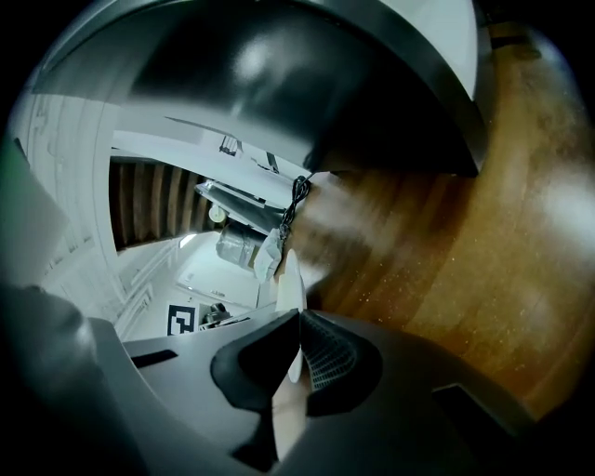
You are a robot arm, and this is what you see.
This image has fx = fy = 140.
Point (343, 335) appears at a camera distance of 63 millimeters.
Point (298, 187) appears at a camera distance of 426 millimeters.
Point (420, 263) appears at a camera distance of 77 millimeters.
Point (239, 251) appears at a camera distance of 2581 millimeters.
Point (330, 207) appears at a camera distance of 250 millimeters.
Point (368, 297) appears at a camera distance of 109 millimeters.
